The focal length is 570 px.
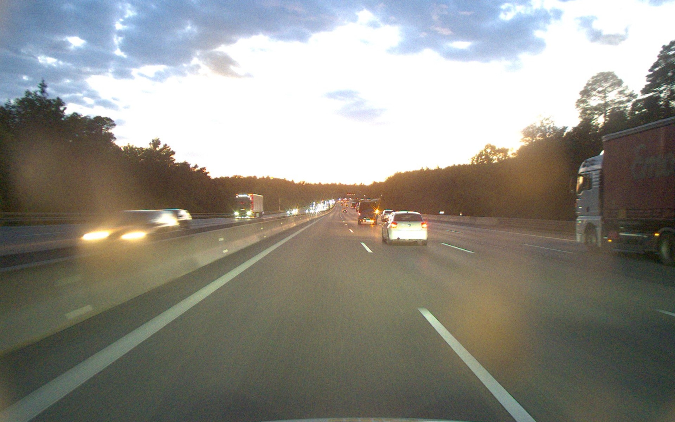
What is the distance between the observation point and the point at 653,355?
6.03 meters

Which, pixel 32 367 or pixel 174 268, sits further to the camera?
pixel 174 268

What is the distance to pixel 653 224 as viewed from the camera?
19.5 meters

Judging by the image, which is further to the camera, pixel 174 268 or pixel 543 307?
pixel 174 268

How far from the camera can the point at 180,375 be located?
5242mm

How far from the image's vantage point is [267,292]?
34.0ft

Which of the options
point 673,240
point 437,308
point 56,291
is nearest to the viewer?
point 56,291

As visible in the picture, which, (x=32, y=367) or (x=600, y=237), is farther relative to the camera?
(x=600, y=237)

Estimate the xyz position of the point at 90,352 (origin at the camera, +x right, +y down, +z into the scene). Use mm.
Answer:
(-2656, 1454, 5967)

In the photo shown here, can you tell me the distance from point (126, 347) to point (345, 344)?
2.40 m

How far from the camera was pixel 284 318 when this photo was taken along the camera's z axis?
7.99 meters

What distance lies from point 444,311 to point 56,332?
5.30 meters

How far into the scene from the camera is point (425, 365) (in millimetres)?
5600

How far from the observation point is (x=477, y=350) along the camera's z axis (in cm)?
623

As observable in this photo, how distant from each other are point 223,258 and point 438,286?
7.93 meters

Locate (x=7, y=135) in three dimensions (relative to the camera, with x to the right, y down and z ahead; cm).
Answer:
(-4339, -893, 7343)

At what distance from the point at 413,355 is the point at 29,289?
4413mm

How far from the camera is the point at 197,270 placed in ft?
45.4

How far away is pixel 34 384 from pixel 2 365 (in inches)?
31.1

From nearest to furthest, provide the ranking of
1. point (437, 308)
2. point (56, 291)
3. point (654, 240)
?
point (56, 291), point (437, 308), point (654, 240)

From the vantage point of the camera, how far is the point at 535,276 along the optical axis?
13.1m

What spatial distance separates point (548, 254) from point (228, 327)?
15204mm

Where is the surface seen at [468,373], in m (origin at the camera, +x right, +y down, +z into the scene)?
(1.18, 1.48, 5.30)
